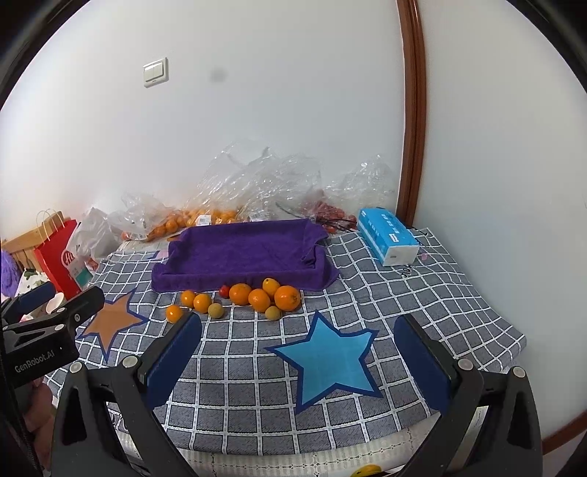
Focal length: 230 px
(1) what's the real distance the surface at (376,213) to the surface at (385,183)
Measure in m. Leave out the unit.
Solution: 0.134
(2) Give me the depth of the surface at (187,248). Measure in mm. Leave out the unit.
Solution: 512
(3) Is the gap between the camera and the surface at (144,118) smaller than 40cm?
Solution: no
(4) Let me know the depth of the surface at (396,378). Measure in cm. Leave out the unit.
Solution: 25.3
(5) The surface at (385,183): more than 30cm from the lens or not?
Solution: yes
